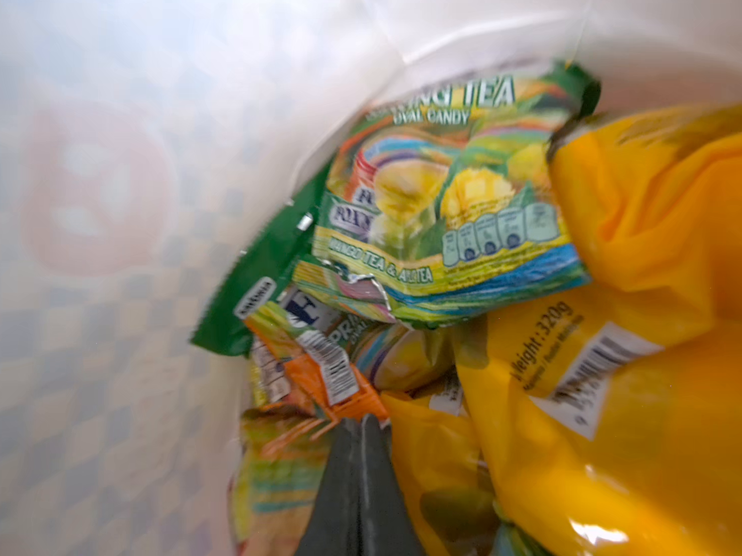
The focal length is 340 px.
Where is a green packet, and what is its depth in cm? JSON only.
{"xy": [440, 219], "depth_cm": 12.8}
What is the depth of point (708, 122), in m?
0.085
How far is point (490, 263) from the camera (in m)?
0.107
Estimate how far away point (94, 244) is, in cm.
10.4
